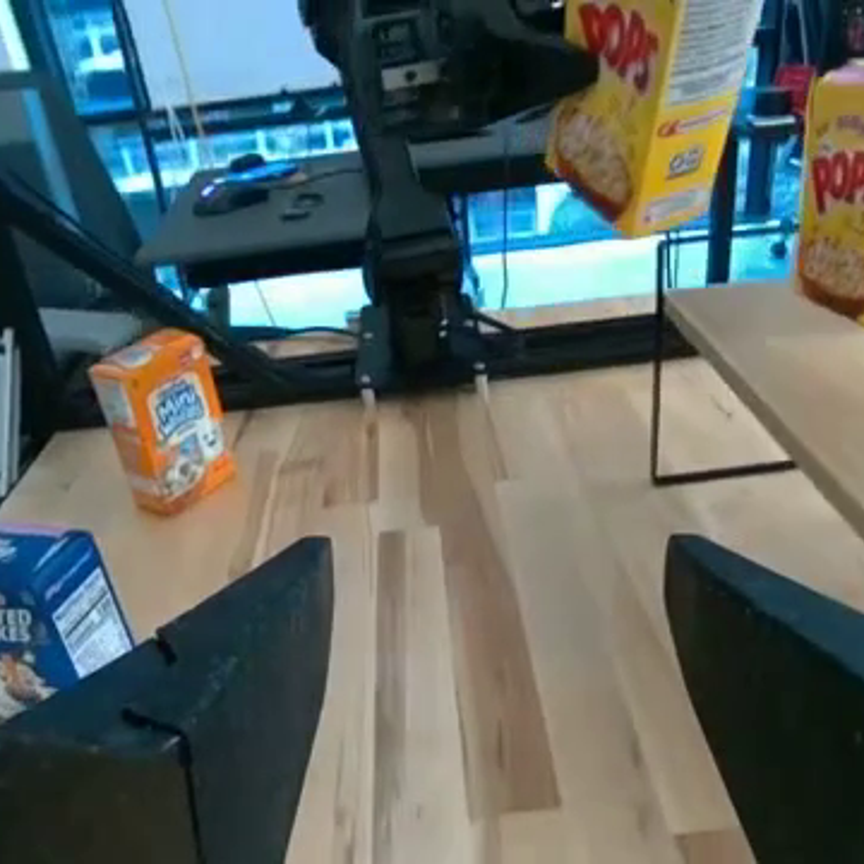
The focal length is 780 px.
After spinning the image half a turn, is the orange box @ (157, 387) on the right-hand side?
yes
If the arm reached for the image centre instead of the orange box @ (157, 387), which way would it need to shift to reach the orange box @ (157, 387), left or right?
left
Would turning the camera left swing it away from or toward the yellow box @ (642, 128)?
away from
